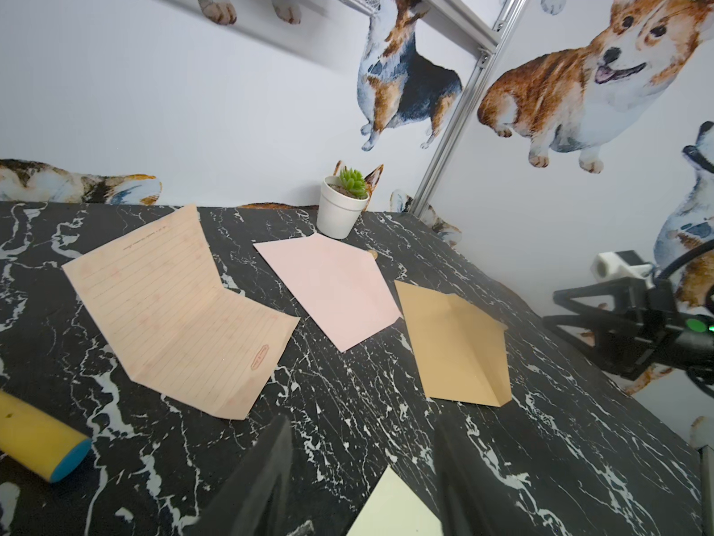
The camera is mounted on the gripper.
estimated 3D distance, pixel 163,257 to pixel 437,98	65.4 cm
d(pixel 678,95, pixel 64,31)	87.3 cm
range to pixel 563,77	59.9 cm
how much farther pixel 437,98 is than pixel 199,363	39.2 cm
depth of pixel 678,95	48.3 cm
range to pixel 267,451	8.1 cm
